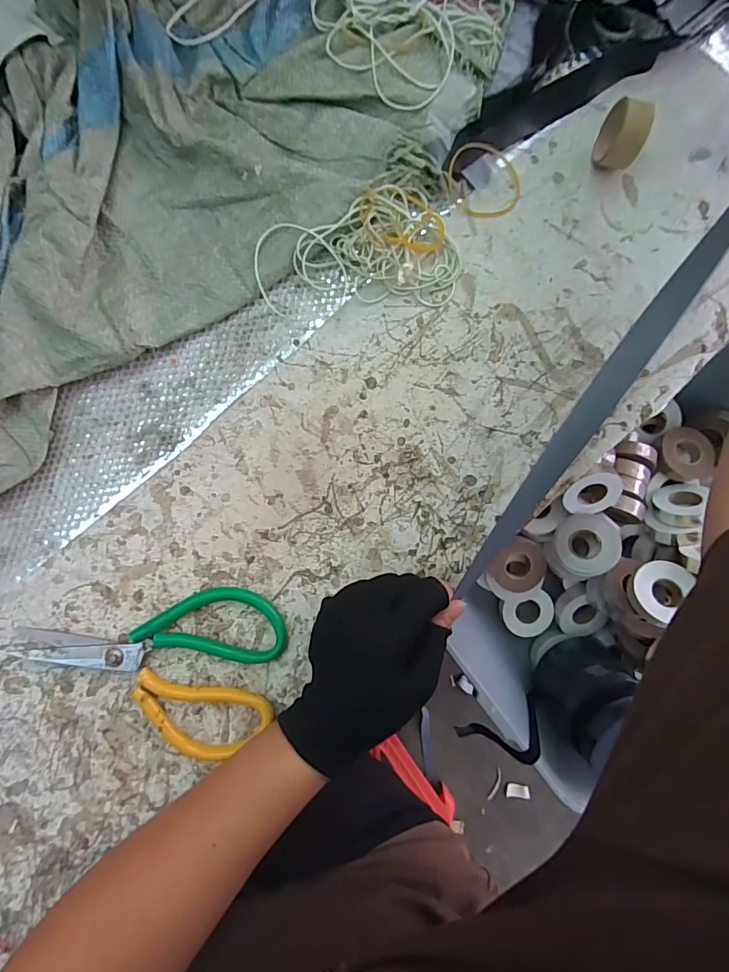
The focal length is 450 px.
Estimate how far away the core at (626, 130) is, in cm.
34.5
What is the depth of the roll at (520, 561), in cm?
68.9
